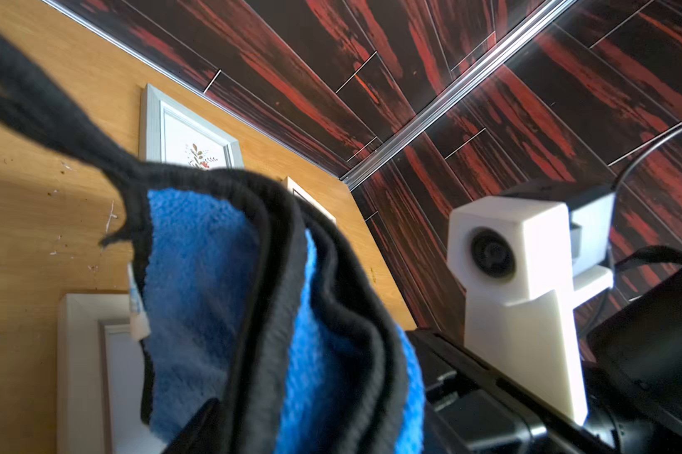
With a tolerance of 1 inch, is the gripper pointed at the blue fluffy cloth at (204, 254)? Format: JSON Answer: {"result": false}
